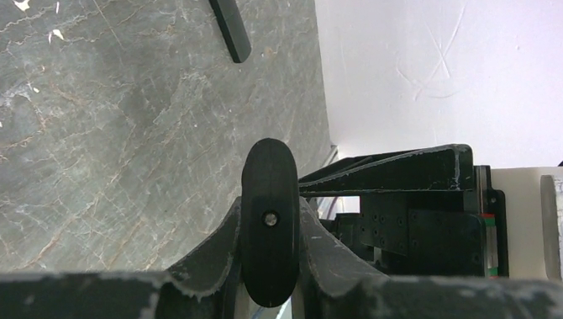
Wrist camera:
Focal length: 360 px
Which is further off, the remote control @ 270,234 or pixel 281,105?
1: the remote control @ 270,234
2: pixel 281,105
2
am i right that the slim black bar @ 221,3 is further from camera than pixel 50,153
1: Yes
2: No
1
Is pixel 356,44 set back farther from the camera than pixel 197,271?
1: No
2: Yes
2
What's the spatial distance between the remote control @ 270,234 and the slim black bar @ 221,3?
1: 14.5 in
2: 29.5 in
1
